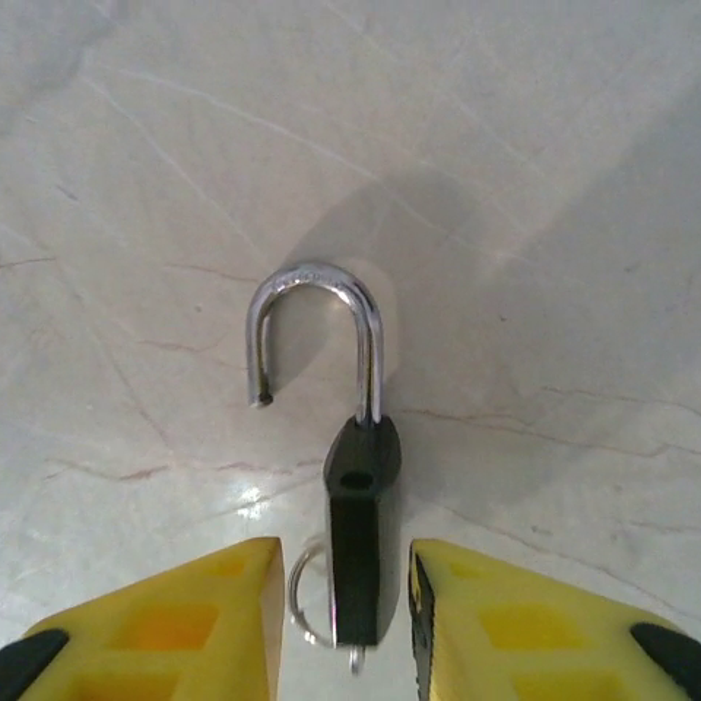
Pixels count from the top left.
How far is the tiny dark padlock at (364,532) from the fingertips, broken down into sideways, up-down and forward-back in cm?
0.3cm to the right; 1.0cm up; 0.2cm back.

